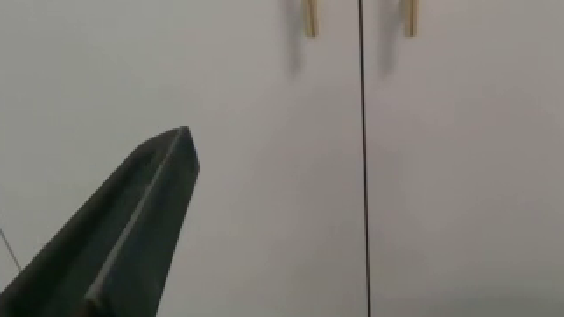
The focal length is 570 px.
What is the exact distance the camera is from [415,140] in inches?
21.32

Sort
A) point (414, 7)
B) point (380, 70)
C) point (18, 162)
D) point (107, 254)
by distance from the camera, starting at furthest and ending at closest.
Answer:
point (18, 162) > point (380, 70) > point (414, 7) > point (107, 254)

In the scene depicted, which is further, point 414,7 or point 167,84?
point 167,84

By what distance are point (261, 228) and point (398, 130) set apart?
0.625ft

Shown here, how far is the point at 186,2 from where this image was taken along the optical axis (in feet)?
1.624

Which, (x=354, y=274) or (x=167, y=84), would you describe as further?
(x=354, y=274)

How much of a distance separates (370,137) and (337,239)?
0.136 meters

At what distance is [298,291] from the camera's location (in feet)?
2.224

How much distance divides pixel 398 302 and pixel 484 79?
304 mm

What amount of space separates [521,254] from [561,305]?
0.107m

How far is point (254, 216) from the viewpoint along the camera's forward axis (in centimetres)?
61.8

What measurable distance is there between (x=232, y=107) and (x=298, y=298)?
0.264 meters

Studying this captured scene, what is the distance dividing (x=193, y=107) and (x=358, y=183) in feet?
0.583

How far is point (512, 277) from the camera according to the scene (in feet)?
2.062

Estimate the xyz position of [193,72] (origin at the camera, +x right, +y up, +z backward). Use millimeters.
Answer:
(-77, 78, -531)

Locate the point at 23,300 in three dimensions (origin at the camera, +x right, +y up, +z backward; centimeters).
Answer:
(-3.6, -2.0, -8.5)

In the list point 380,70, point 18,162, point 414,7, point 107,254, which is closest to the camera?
point 107,254

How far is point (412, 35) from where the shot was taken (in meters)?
0.461

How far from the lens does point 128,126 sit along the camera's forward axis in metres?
0.573

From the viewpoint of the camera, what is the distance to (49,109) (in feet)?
1.879

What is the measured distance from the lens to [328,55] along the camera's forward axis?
1.653ft

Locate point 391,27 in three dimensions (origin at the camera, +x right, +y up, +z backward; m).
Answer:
(0.096, 0.114, -0.482)

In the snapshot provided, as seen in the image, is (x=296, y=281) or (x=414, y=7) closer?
(x=414, y=7)
